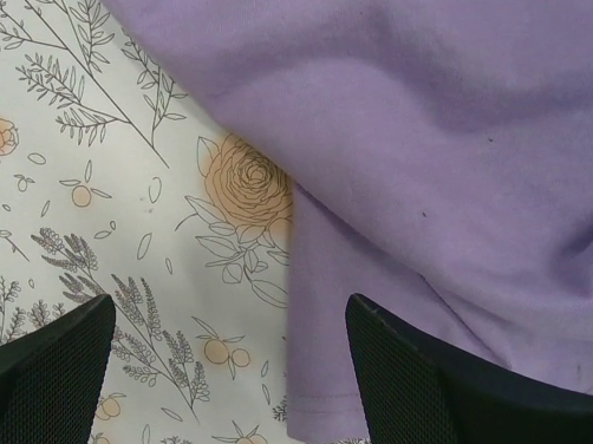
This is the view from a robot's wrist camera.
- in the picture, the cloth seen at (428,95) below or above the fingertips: Above.
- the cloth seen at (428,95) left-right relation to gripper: Right.
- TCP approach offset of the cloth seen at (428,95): 6.9 centimetres.
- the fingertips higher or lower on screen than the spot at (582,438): Higher.
